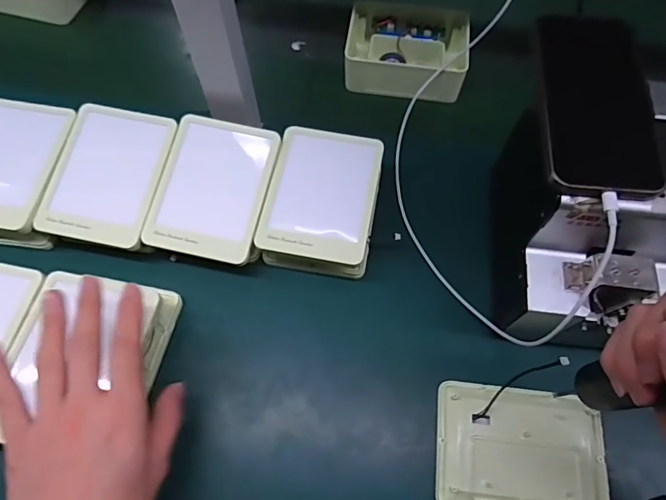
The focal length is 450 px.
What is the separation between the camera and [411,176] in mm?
625

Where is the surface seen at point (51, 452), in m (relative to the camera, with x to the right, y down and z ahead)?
(-0.171, 0.123, 0.277)

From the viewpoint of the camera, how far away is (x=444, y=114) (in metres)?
0.569

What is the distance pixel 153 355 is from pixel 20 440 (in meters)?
0.115

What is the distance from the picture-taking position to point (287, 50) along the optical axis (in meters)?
0.596

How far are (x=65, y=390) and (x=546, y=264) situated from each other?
0.356 metres

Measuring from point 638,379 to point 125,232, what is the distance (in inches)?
16.00

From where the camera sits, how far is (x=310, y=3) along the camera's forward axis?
0.636m

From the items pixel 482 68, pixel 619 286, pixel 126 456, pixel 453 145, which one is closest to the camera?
pixel 126 456

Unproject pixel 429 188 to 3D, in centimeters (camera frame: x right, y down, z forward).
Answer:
(13.0, -8.1, 60.5)

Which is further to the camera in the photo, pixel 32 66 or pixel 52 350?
pixel 32 66

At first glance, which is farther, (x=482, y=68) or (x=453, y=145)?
(x=453, y=145)

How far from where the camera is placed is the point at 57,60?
65.4 cm

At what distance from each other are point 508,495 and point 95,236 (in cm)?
41.1

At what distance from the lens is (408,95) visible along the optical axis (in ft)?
1.764

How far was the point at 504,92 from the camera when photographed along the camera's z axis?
1.618 feet

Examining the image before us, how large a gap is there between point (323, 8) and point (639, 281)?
52.3 cm

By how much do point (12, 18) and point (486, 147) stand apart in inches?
24.87

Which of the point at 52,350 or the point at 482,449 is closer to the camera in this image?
the point at 52,350

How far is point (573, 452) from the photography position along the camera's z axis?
1.144ft

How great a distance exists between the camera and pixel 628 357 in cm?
24.0

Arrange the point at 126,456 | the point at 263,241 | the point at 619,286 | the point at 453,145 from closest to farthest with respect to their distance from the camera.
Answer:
the point at 126,456
the point at 619,286
the point at 263,241
the point at 453,145

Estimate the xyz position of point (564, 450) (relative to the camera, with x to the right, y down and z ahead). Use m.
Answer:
(0.186, 0.161, 0.350)
